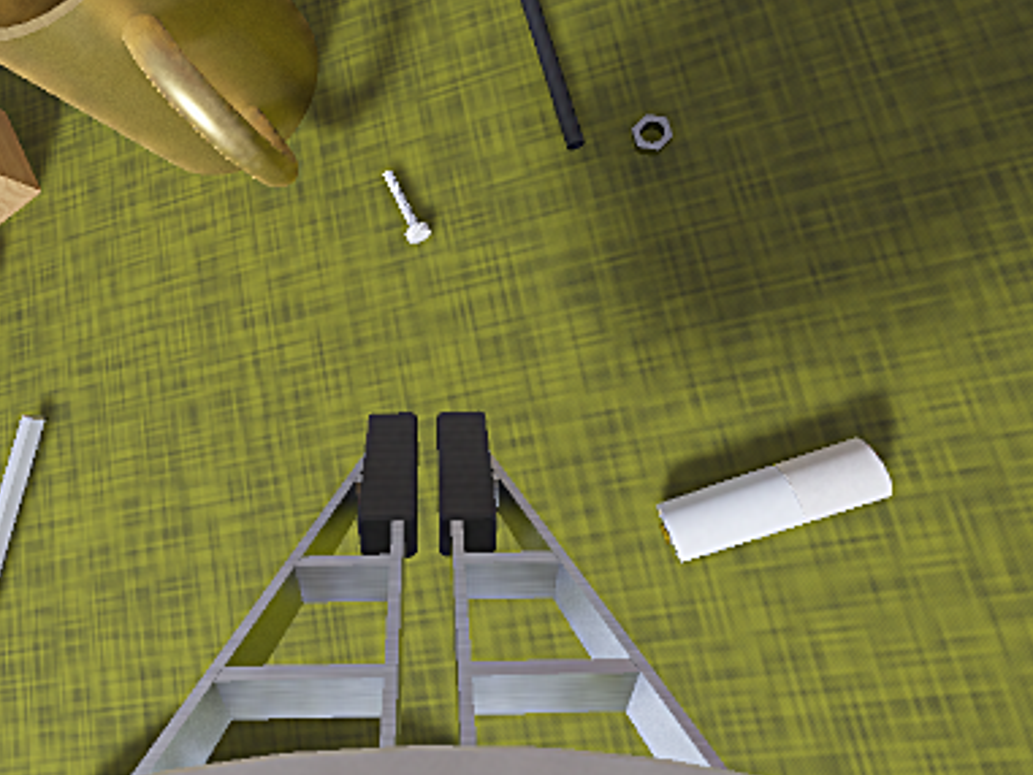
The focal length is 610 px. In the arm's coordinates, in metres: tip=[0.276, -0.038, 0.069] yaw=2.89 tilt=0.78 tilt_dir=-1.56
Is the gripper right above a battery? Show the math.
Battery: at (774, 499)
Spot straight below the gripper: (489, 422)
Gap right in the picture ≈ 0.069 m
Gap up in the picture ≈ -0.018 m
Picture right, in the arm's axes = (cos(yaw), sin(yaw)) = (cos(2.89), sin(2.89)) = (-0.969, 0.249)
Picture up, in the arm's axes = (-sin(yaw), cos(yaw)) = (-0.249, -0.969)
Move = gap right · picture right + gap up · picture up = 0.069 · (-0.969, 0.249) + (-0.018) · (-0.249, -0.969) = (-0.062, 0.035) m
Target = tip + move = (0.276, -0.038) + (-0.062, 0.035) = (0.214, -0.003) m
Length of the move = √((-0.062)² + 0.035²) = 0.071 m
Lined up (within 0.02 m)? 0.071 ≥ 0.02, so no
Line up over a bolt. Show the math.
Bolt: at (416, 226)
Spot straight below the gripper: (489, 422)
Gap right in the picture ≈ -0.019 m
Gap up in the picture ≈ 0.058 m
Picture right, in the arm's axes = (cos(yaw), sin(yaw)) = (cos(2.89), sin(2.89)) = (-0.969, 0.249)
Picture up, in the arm's axes = (-sin(yaw), cos(yaw)) = (-0.249, -0.969)
Move = gap right · picture right + gap up · picture up = -0.019 · (-0.969, 0.249) + 0.058 · (-0.249, -0.969) = (0.004, -0.061) m
Target = tip + move = (0.276, -0.038) + (0.004, -0.061) = (0.280, -0.099) m
Length of the move = √(0.004² + (-0.061)²) = 0.061 m
Already lined up (within 0.02 m)? 0.061 ≥ 0.02, so no
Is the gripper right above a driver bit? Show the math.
Driver bit: at (1, 532)
Spot straight below the gripper: (489, 422)
Gap right in the picture ≈ -0.166 m
Gap up in the picture ≈ -0.034 m
Picture right, in the arm's axes = (cos(yaw), sin(yaw)) = (cos(2.89), sin(2.89)) = (-0.969, 0.249)
Picture up, in the arm's axes = (-sin(yaw), cos(yaw)) = (-0.249, -0.969)
Move = gap right · picture right + gap up · picture up = -0.166 · (-0.969, 0.249) + (-0.034) · (-0.249, -0.969) = (0.169, -0.008) m
Target = tip + move = (0.276, -0.038) + (0.169, -0.008) = (0.445, -0.046) m
Length of the move = √(0.169² + (-0.008)²) = 0.169 m
Lined up (within 0.02 m)? 0.169 ≥ 0.02, so no
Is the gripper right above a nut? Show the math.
Nut: at (652, 126)
Spot straight below the gripper: (489, 422)
Gap right in the picture ≈ 0.050 m
Gap up in the picture ≈ 0.083 m
Picture right, in the arm's axes = (cos(yaw), sin(yaw)) = (cos(2.89), sin(2.89)) = (-0.969, 0.249)
Picture up, in the arm's axes = (-sin(yaw), cos(yaw)) = (-0.249, -0.969)
Move = gap right · picture right + gap up · picture up = 0.050 · (-0.969, 0.249) + 0.083 · (-0.249, -0.969) = (-0.069, -0.068) m
Target = tip + move = (0.276, -0.038) + (-0.069, -0.068) = (0.207, -0.106) m
Length of the move = √((-0.069)² + (-0.068)²) = 0.097 m
Lined up (within 0.02 m)? 0.097 ≥ 0.02, so no
